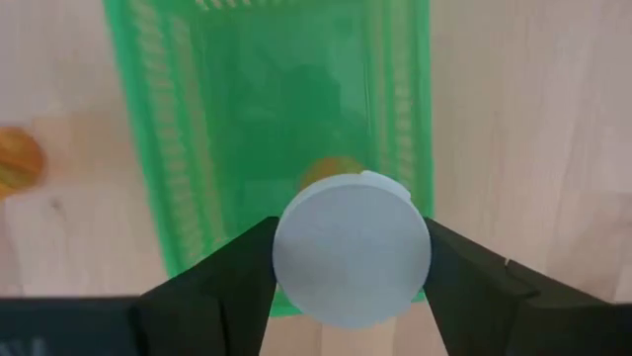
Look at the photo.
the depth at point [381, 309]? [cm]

It's roughly 9.1 cm from the lens.

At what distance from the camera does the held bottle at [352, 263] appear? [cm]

Roughly 8.9 cm.

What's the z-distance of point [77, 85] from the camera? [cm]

Around 16.9 cm.

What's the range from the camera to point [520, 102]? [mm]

I'd say 173 mm.

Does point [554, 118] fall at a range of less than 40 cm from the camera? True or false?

true

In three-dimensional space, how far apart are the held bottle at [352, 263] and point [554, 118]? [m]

0.160 m

